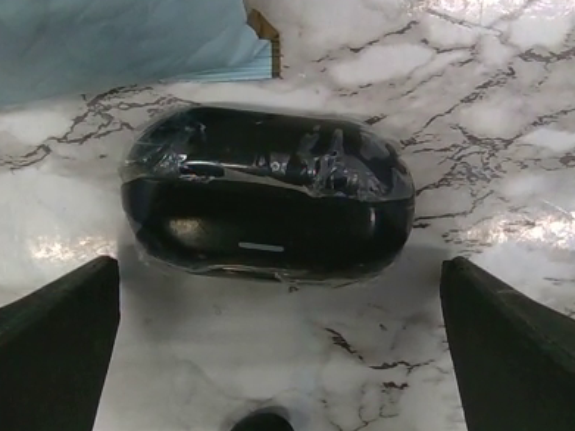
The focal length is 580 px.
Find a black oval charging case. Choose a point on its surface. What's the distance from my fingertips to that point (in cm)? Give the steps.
Where the fingertips would meet: pixel (280, 269), depth: about 14.9 cm
Black oval charging case: pixel (231, 190), depth: about 12.2 cm
Ahead = object depth - fingertip depth = 12.2 - 14.9 = -2.7 cm
Right of the fingertips: about -0.9 cm
Down from the fingertips: about -2.0 cm
Total distance = sqrt(ahead^2 + right^2 + down^2) = sqrt((-2.7)^2 + (-0.9)^2 + (-2.0)^2) = 3.5 cm
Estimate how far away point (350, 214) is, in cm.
12.3
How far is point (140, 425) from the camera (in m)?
0.168
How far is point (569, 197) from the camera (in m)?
0.147
